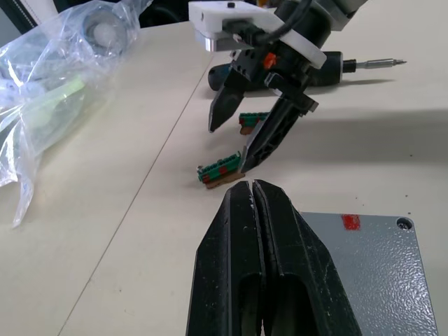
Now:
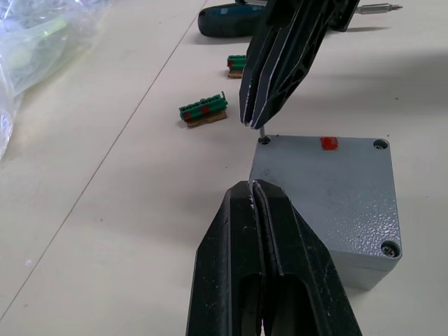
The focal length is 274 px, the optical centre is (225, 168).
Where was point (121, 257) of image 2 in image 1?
[146, 333]
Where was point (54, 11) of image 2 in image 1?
[72, 71]
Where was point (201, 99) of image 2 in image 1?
[219, 160]
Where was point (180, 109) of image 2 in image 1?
[199, 172]
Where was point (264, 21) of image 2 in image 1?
moved
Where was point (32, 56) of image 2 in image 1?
[52, 118]
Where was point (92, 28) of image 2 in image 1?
[107, 85]
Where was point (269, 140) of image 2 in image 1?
hidden
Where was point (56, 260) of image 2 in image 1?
[78, 335]
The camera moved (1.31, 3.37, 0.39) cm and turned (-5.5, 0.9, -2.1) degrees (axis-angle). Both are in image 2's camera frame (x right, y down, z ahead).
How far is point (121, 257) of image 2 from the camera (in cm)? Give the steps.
Same point in image 1: (146, 333)
Lens distortion: small
Corrected for the turn = (146, 333) rotated by (5.5, -0.9, 2.1) degrees = (140, 297)
Parallax in y = 297 - 257 = 40 px
Pixels from centre = 297 - 168 = 129 px
Depth = (focal length * move down - pixels from centre * move ahead) / parallax = (274 * 3.37 - 129 * 0.39) / 40 = (923.38 - 50.31) / 40 = 873.07 / 40 = 21.8 cm
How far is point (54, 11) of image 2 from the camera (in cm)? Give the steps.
Same point in image 1: (72, 71)
Lens distortion: too large to triangulate
Depth: about 36.9 cm
